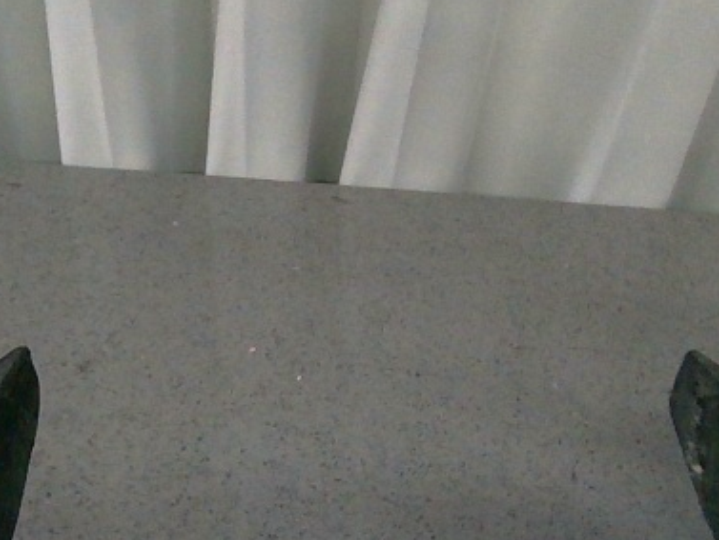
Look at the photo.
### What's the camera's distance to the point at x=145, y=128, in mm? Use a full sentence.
The photo places the point at x=145, y=128 at a depth of 646mm.

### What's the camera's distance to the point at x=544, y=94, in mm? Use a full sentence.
The photo places the point at x=544, y=94 at a depth of 639mm.

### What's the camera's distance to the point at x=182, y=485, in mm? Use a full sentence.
The photo places the point at x=182, y=485 at a depth of 403mm.

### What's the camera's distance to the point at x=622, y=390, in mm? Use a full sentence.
The photo places the point at x=622, y=390 at a depth of 499mm.

